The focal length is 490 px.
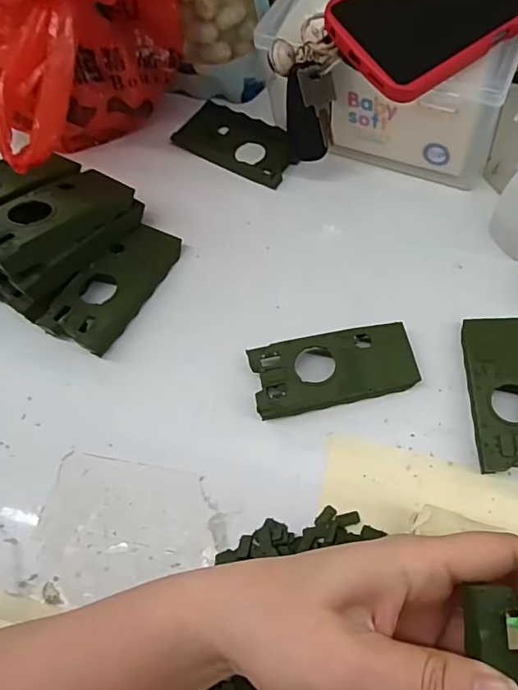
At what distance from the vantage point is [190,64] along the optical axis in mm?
436

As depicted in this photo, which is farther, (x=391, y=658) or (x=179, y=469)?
(x=179, y=469)

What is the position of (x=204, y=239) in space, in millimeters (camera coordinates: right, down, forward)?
(-35, -77, 394)

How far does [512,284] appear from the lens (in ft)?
1.07

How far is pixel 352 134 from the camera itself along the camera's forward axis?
39.1 cm

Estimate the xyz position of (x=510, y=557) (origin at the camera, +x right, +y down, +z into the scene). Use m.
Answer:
(0.094, 0.080, 0.162)

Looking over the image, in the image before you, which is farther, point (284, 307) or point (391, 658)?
point (284, 307)

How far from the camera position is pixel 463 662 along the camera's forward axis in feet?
0.47

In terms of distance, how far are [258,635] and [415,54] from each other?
0.46 m

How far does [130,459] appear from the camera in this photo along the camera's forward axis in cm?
32.2

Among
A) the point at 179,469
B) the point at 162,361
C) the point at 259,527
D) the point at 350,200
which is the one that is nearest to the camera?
the point at 259,527

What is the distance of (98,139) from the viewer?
45.7 cm

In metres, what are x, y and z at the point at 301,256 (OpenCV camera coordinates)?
(0.037, -0.065, 0.376)

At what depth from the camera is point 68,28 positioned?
1.068 feet

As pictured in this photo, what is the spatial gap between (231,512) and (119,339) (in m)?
0.15

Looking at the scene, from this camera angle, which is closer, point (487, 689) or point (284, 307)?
point (487, 689)

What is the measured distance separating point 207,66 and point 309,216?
0.522 ft

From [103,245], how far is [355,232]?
18.4 centimetres

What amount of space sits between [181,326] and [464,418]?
7.95 inches

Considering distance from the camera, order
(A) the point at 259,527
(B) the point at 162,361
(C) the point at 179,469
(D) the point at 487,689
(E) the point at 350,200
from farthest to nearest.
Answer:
(E) the point at 350,200 > (B) the point at 162,361 > (C) the point at 179,469 > (A) the point at 259,527 > (D) the point at 487,689

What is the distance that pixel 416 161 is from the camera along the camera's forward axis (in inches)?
15.03

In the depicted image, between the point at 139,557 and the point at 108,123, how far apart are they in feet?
1.11

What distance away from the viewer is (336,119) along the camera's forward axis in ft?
1.27
